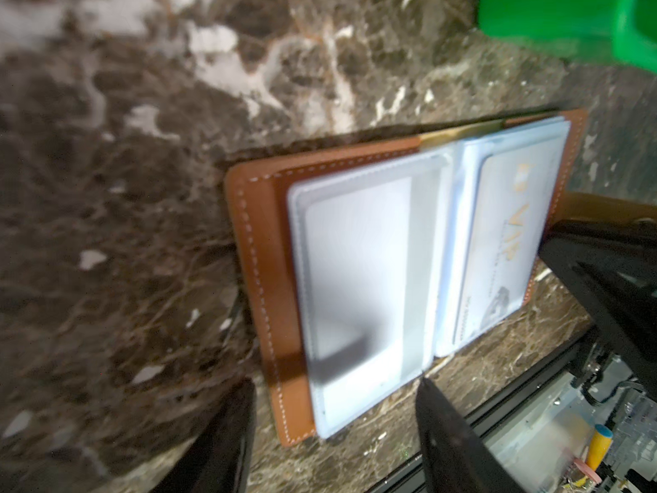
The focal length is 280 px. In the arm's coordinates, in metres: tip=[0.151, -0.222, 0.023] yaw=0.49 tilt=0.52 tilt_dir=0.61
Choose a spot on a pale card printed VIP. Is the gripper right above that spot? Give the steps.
Pale card printed VIP: at (505, 251)
Where the gripper would land: (323, 385)
Offset right in the picture ≈ 0.094 m
Offset up in the picture ≈ 0.026 m
Picture right, in the arm's axes = (cos(yaw), sin(yaw)) = (cos(0.49), sin(0.49)) = (0.882, 0.471)
Picture up, in the arm's axes = (-sin(yaw), cos(yaw)) = (-0.471, 0.882)
Move = offset right × picture right + offset up × picture up = 0.094 × (0.882, 0.471) + 0.026 × (-0.471, 0.882) = (0.071, 0.067) m
Target = tip + move = (0.151, -0.222) + (0.071, 0.067) = (0.222, -0.155) m
Distance to move = √(0.071² + 0.067²) = 0.098 m
Lined up (within 0.02 m)? 0.098 ≥ 0.02, so no
